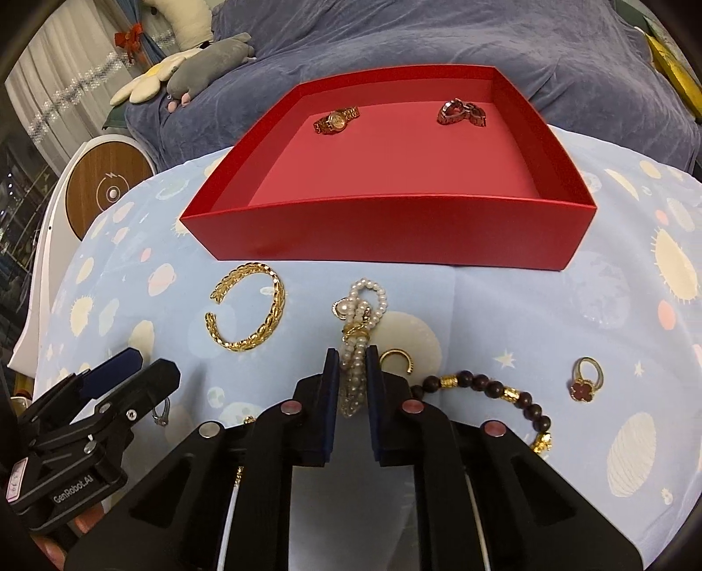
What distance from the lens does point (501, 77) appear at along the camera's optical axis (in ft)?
0.575

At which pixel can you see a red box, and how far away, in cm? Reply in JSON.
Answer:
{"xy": [395, 229], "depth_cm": 12.6}

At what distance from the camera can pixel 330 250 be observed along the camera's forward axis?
15.3 centimetres

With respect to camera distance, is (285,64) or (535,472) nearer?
(535,472)

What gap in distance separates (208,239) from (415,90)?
26.9cm

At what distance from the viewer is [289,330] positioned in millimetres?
147

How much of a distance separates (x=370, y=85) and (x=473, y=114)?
126 millimetres

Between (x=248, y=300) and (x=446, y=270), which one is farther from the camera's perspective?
(x=248, y=300)

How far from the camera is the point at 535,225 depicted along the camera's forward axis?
0.325 feet

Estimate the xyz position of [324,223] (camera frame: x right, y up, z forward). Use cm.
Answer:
(-1.4, 3.1, 13.3)

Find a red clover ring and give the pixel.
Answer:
(586, 380)

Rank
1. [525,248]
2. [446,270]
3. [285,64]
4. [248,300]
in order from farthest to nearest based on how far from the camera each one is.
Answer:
[285,64] → [248,300] → [446,270] → [525,248]

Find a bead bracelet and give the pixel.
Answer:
(496, 395)

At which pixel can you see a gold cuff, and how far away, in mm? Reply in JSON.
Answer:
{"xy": [249, 307], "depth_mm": 162}

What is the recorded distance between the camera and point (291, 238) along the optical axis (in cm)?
15.0

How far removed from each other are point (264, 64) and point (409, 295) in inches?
39.35

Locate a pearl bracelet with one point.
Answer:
(361, 307)

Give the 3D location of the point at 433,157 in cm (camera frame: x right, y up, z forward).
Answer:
(6.7, 10.4, 19.6)

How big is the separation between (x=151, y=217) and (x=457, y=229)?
0.364 meters

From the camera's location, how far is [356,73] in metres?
0.241

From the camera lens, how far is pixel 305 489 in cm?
10.0

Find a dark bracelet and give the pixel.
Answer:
(461, 112)

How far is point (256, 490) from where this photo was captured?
4.5cm
